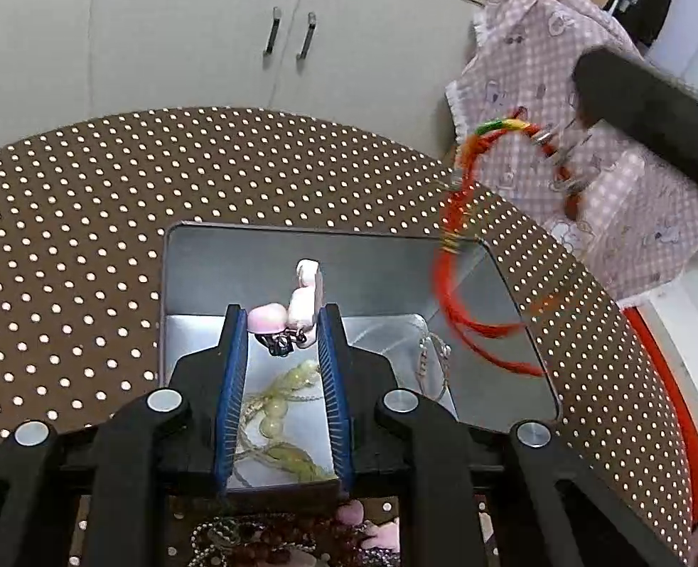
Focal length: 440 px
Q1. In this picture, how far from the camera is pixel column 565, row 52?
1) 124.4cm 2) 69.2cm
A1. 2

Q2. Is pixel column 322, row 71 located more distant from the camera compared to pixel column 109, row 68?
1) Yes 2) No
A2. 1

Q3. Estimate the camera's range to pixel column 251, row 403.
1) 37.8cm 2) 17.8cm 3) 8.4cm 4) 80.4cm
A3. 2

